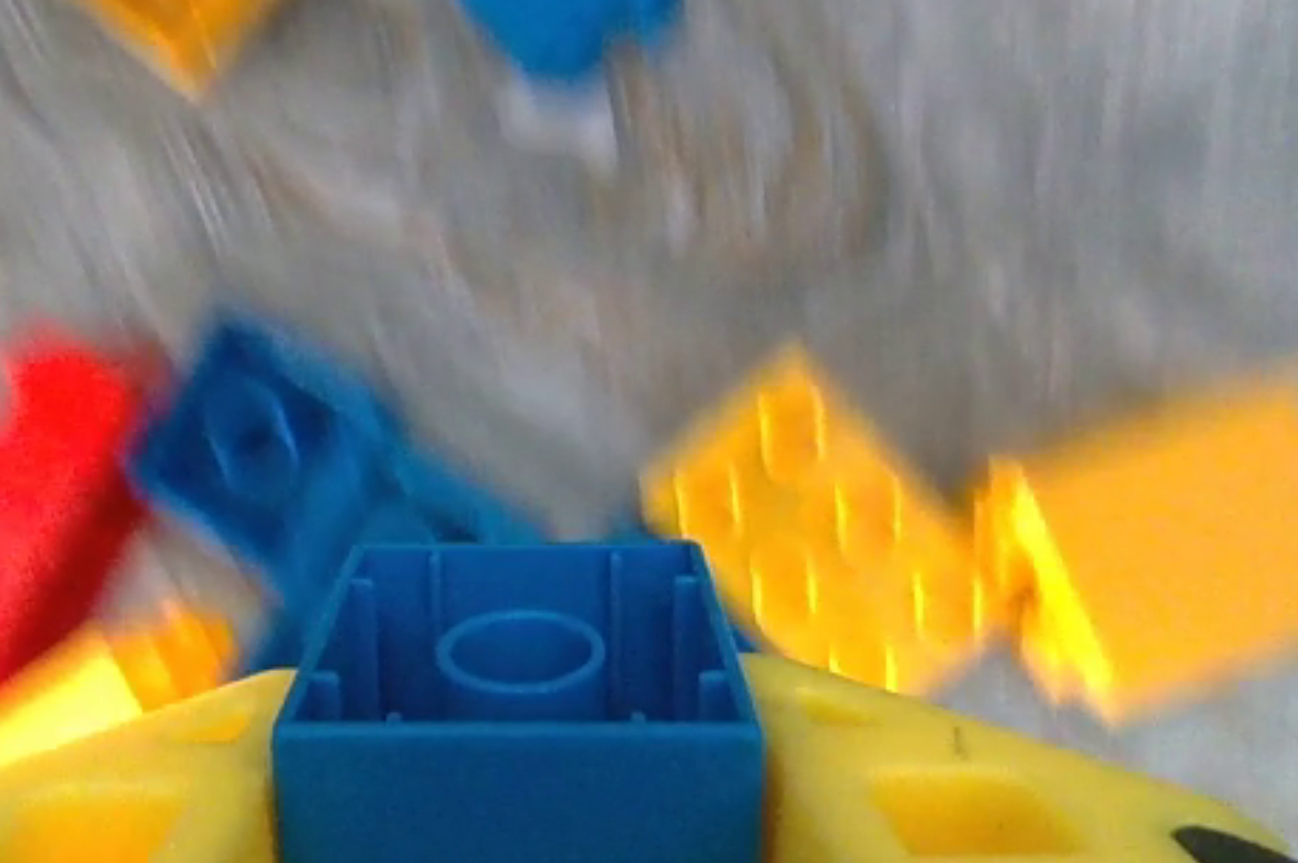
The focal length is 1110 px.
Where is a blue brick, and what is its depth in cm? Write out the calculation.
Pixel: (262, 449)
Edges: (177, 395), (356, 511)
Span in pixels = √((356 - 177)² + (511 - 395)²) = 213 px
Actual span ≈ 3.4 cm
Depth = focal length × actual span / span in pixels = 1110 × 3.4 / 213 = 17.7 cm
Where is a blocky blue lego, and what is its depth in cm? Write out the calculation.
Pixel: (521, 742)
Edges: (274, 760), (762, 760)
Span in pixels = 762 - 274 = 488 px
Actual span ≈ 3.1 cm
Depth = focal length × actual span / span in pixels = 1110 × 3.1 / 488 = 7.1 cm
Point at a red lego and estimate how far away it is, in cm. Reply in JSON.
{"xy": [21, 535], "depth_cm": 17.1}
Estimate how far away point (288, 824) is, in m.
0.07
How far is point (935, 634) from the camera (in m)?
0.16
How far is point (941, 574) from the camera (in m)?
0.16
